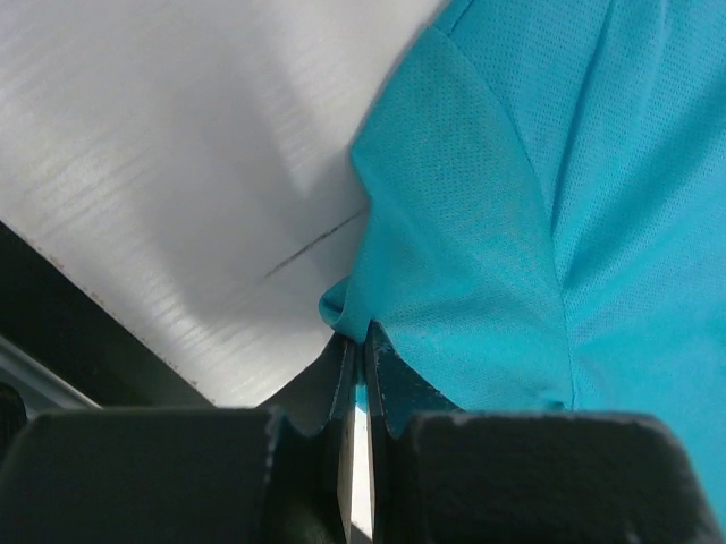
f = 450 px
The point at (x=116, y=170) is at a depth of 116 millimeters.
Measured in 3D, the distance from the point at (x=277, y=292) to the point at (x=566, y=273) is 108 millimeters.
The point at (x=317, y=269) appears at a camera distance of 146 millimeters.
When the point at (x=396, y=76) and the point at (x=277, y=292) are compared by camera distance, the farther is the point at (x=277, y=292).
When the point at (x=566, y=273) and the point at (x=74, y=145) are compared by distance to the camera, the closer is the point at (x=74, y=145).
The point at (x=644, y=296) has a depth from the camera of 181 millimeters.
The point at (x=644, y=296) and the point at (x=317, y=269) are 136 millimeters apart.
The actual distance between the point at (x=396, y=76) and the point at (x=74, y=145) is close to 85 millimeters.
